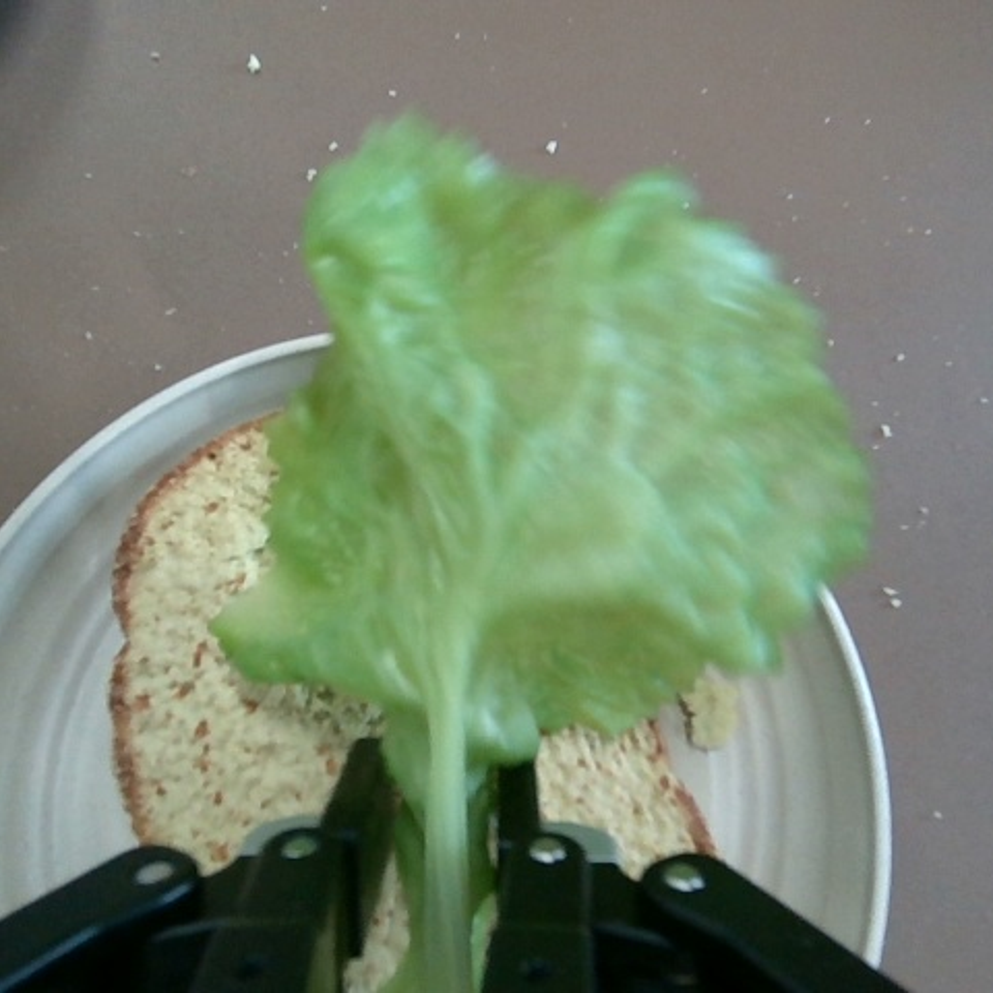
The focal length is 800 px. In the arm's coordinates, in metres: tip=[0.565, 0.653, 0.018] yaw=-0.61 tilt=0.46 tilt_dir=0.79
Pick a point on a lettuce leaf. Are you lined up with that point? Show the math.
Lettuce leaf: at (557, 458)
Spot straight below the gripper: (447, 791)
Gap right in the picture: about 0.015 m
Gap up in the picture: about 0.051 m
Picture right, in the arm's axes = (cos(yaw), sin(yaw)) = (cos(-0.61), sin(-0.61)) = (0.820, -0.573)
Picture up, in the arm's axes = (-sin(yaw), cos(yaw)) = (0.573, 0.820)
Move = gap right * picture right + gap up * picture up = 0.015 * (0.820, -0.573) + 0.051 * (0.573, 0.820) = (0.042, 0.033) m
Target = tip + move = (0.565, 0.653) + (0.042, 0.033) = (0.607, 0.686) m
Length of the move = sqrt(0.042^2 + 0.033^2) = 0.053 m
Lined up (within 0.02 m)? 0.053 >= 0.02, so no
